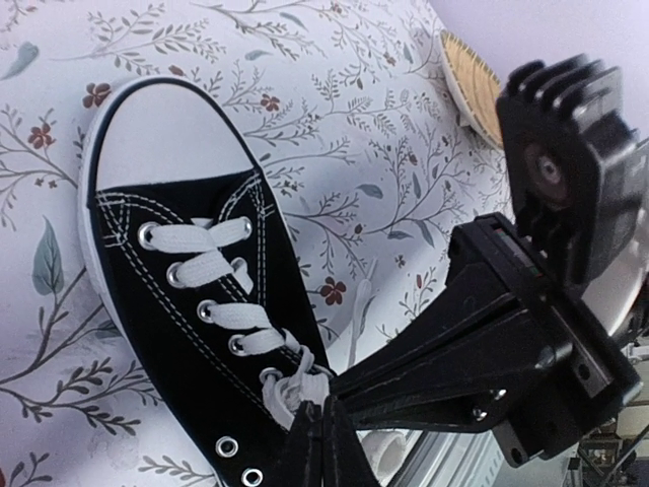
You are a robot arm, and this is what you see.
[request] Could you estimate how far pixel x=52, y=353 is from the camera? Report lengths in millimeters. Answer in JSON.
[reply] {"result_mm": 105}
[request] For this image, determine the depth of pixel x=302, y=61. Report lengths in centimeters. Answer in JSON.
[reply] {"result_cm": 23.3}
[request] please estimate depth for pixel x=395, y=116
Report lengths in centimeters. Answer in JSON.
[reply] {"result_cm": 29.3}
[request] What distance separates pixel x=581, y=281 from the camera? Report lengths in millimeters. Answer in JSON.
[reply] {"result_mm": 72}
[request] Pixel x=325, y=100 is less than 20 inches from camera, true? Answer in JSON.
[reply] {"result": true}
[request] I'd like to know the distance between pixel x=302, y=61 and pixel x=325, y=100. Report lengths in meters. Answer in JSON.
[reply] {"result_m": 0.036}
